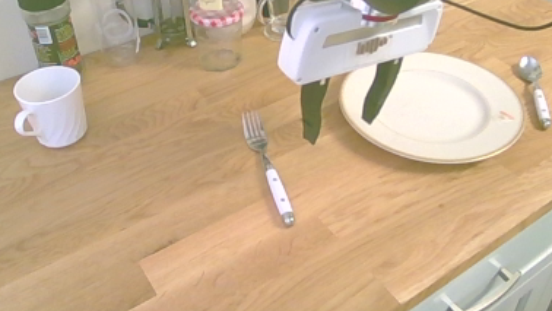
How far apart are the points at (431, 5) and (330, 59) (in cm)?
12.7
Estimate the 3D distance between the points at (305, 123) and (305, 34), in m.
0.15
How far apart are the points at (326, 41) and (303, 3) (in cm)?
4.9
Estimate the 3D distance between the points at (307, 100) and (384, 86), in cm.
10.1
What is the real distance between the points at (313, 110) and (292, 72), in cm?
7.9
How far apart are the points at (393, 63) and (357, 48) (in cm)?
7.9
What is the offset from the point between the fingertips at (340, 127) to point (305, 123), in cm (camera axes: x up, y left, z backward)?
0.7, 4.4, 2.9
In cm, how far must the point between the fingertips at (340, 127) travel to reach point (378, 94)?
6.1
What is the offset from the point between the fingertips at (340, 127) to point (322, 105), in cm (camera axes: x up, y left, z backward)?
2.7, 2.8, 6.0
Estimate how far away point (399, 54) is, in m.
0.64
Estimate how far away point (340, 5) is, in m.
0.57
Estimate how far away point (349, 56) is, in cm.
59.8
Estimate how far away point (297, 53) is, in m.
0.56
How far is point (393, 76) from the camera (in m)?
0.67
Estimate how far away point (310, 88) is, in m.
0.62
